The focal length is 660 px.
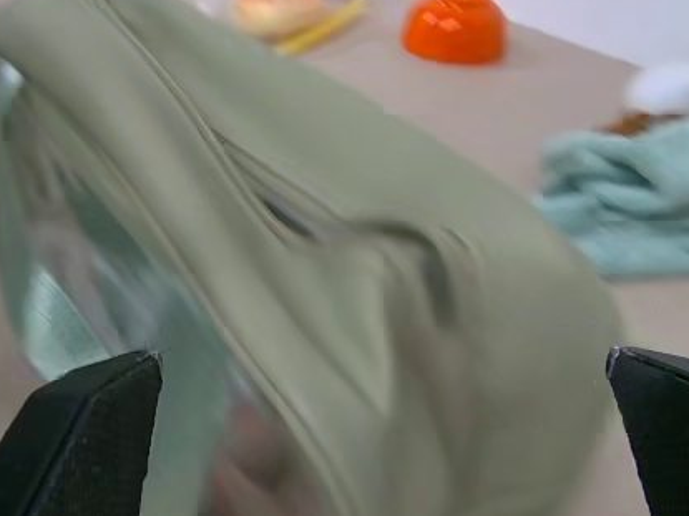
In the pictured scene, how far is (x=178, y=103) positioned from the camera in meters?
0.162

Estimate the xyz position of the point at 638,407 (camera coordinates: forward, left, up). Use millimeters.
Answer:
(96, -43, -22)

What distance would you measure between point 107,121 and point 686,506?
0.140m

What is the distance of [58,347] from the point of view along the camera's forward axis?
9.01 inches

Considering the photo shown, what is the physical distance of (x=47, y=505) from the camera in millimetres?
61

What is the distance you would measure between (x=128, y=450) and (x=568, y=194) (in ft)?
1.313

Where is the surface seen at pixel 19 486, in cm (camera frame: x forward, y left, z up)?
(6.1, 3.2, -2.2)

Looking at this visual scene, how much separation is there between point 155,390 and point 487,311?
0.061m

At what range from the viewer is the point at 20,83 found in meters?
0.177

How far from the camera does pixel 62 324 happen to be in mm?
225

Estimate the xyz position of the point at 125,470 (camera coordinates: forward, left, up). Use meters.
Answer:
(0.084, 0.029, -0.028)

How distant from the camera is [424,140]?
167 millimetres

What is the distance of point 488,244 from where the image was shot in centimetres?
12.8

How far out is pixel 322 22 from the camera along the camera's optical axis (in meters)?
0.667

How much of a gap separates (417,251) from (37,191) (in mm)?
136

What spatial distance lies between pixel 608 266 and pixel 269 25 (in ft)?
1.336

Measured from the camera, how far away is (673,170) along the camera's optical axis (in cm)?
39.1

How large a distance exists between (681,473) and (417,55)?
0.629 meters
